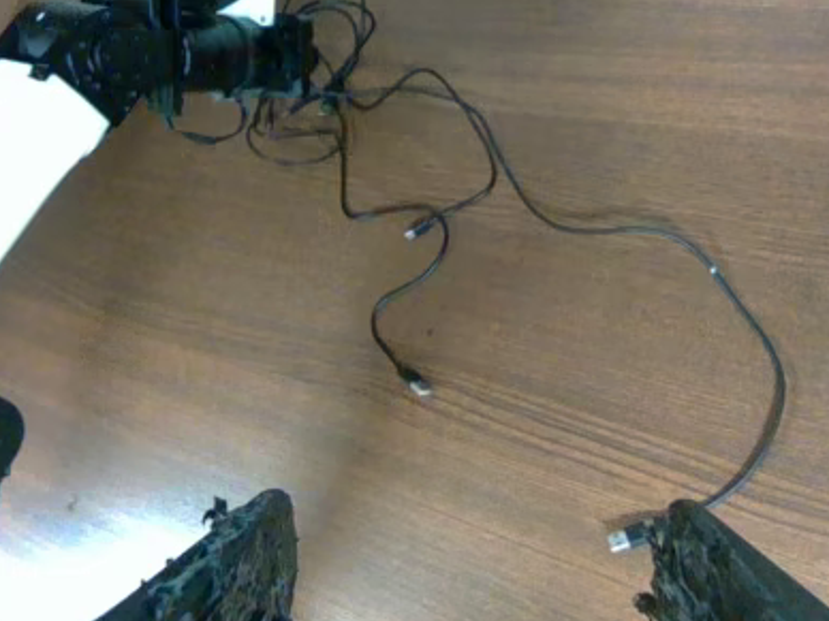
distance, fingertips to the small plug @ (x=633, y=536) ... 422 mm
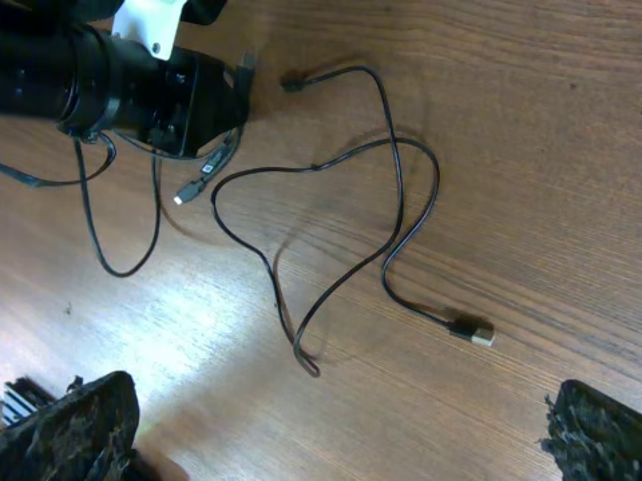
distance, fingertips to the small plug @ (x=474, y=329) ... 227 mm
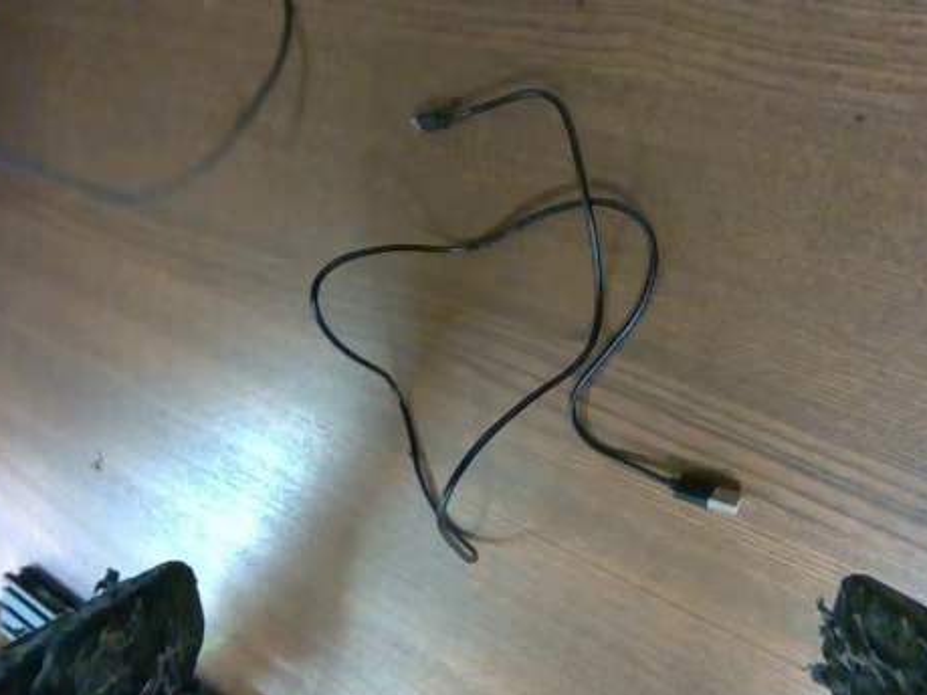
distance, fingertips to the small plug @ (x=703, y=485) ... 227 mm
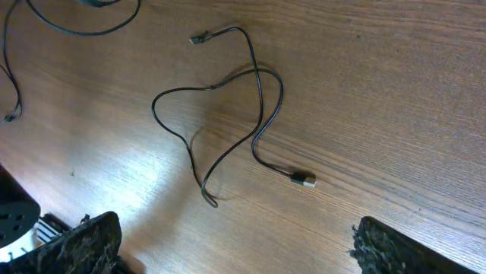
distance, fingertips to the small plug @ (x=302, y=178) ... 220 mm
